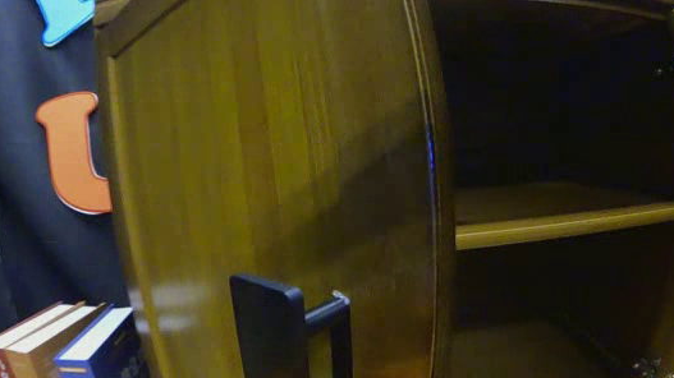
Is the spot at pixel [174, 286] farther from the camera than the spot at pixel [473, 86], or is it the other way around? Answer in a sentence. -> In terms of distance to the camera, between the spot at pixel [174, 286] and the spot at pixel [473, 86] the larger belongs to the spot at pixel [473, 86].
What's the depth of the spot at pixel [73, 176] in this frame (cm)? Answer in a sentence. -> The picture puts the spot at pixel [73, 176] at a depth of 70.6 cm.
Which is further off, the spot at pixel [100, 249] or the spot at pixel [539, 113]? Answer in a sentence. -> Of the spot at pixel [100, 249] and the spot at pixel [539, 113], the one farther from the camera is the spot at pixel [100, 249].
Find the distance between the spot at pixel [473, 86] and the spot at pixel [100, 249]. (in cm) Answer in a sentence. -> The distance separating the spot at pixel [473, 86] and the spot at pixel [100, 249] is roughly 78.1 cm.
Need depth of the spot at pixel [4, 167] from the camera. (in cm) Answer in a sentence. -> The spot at pixel [4, 167] sits 65.0 cm from the camera.
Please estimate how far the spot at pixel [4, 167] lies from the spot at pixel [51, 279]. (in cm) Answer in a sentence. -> The real-world distance between the spot at pixel [4, 167] and the spot at pixel [51, 279] is approximately 30.3 cm.
